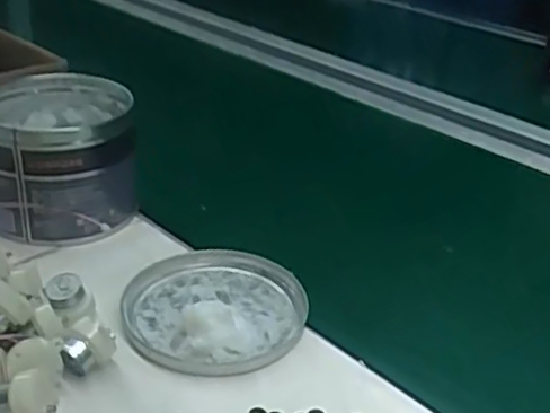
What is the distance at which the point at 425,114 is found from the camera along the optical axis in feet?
2.868

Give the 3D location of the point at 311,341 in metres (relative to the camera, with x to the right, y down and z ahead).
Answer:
(0.025, 0.092, 0.488)

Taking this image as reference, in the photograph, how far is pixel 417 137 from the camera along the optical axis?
3.612 ft

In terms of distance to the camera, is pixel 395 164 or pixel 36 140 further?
pixel 395 164

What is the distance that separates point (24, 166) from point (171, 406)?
22.0cm

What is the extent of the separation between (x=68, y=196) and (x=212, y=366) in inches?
7.49

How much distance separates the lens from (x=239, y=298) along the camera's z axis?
20.61 inches

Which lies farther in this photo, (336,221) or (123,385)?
(336,221)

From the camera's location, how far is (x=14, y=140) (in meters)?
0.524

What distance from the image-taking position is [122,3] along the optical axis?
121.9 centimetres

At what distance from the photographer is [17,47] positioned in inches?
27.03

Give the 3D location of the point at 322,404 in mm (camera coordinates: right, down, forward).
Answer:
(29, 120, 432)

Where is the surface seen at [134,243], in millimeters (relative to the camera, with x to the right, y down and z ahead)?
(-114, 30, 579)

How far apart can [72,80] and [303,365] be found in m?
0.328

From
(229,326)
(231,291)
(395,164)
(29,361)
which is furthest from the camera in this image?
(395,164)

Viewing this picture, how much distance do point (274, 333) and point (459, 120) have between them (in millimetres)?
499

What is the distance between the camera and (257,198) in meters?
1.427

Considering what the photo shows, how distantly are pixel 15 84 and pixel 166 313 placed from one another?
0.247m

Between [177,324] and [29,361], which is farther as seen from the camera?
[177,324]

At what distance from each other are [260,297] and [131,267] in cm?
9.9

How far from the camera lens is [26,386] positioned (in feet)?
1.307

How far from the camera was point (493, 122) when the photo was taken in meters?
0.863

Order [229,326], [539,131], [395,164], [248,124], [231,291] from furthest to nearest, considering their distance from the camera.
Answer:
[248,124] → [395,164] → [539,131] → [231,291] → [229,326]
